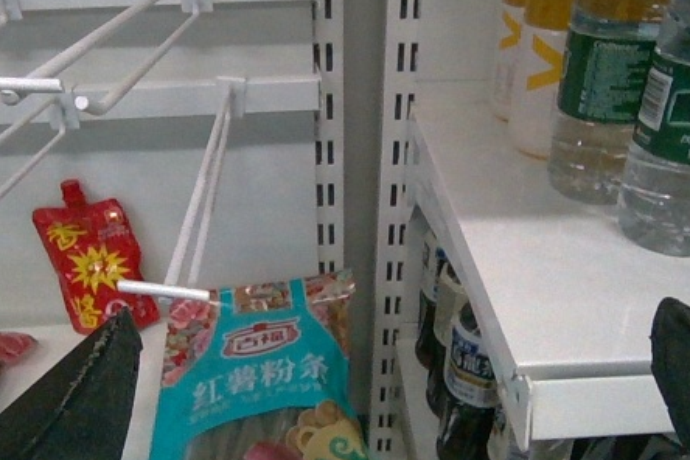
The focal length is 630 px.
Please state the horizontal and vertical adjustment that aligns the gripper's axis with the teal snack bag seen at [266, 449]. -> Left by 2.4 inches, down by 13.5 inches.
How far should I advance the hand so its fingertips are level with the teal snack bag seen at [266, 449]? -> About 9.6 inches.
